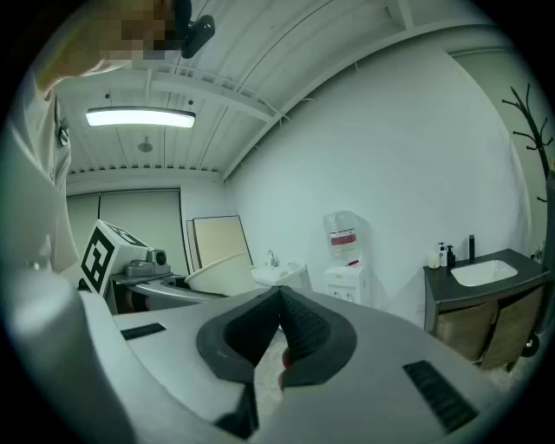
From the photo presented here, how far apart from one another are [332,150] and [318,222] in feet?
2.403

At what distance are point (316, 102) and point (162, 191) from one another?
120.15 inches

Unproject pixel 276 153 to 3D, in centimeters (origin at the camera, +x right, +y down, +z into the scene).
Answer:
(-3.9, -92.1, 169.0)

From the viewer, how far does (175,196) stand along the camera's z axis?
227.9cm

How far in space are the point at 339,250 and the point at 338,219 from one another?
0.229 meters

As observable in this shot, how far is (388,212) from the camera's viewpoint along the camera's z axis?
2.757ft

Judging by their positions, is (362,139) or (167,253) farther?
(167,253)

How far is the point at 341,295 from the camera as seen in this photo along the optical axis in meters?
0.898

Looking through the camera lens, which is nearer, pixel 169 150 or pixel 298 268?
pixel 298 268

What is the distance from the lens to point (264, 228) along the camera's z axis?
201.5 cm

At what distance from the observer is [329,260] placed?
4.109ft

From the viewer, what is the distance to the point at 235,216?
98.46 inches

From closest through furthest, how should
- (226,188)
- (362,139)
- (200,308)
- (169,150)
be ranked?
(200,308) < (362,139) < (169,150) < (226,188)

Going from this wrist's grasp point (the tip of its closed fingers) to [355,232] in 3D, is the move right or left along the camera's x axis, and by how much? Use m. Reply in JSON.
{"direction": "right", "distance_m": 0.602}

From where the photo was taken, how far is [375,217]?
3.027 ft

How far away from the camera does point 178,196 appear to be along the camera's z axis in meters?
2.315

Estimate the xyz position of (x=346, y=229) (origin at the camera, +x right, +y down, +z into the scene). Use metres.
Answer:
(0.501, 0.064, 0.911)

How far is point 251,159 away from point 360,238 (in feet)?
6.705

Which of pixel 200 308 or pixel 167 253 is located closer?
pixel 200 308

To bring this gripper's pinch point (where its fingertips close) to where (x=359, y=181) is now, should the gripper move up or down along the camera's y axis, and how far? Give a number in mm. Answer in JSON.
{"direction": "up", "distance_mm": 386}

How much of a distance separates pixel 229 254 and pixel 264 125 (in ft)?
6.870

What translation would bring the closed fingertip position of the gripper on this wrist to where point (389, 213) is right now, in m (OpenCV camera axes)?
(0.861, -0.107, 0.729)

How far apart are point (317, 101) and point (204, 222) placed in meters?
2.397

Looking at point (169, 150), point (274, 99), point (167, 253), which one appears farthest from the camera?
point (167, 253)

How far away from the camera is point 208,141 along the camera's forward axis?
179.1 centimetres

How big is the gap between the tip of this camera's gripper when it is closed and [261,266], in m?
1.986

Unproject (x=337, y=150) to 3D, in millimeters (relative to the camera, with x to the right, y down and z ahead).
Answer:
(553, -664, 1090)
